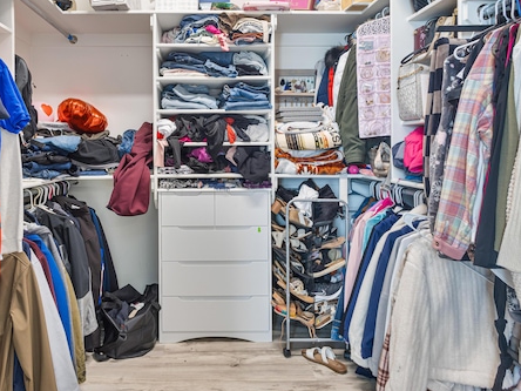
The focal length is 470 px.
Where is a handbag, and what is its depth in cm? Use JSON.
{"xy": [413, 86], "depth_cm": 197.0}
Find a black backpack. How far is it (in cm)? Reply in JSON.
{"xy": [26, 95], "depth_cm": 213.3}
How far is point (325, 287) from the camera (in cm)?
262.7
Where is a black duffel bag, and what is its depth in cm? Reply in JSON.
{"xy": [128, 323], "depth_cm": 250.2}
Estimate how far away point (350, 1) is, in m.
2.618
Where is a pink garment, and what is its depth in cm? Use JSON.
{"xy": [358, 244], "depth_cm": 223.7}
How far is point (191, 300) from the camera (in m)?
2.617
